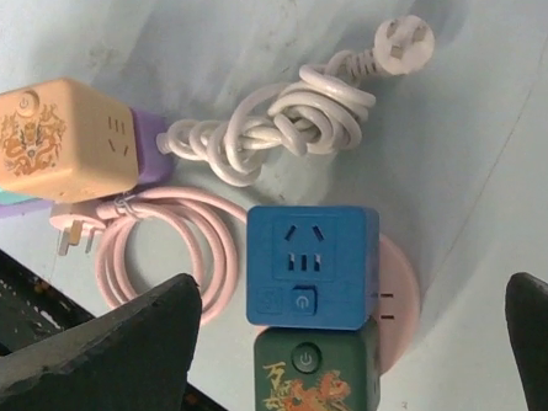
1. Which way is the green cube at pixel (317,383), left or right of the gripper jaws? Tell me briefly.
Looks like left.
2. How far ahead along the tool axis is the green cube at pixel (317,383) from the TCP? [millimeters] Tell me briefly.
About 20 millimetres along the axis.
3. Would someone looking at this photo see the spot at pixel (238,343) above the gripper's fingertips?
No.
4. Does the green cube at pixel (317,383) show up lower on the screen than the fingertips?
Yes.
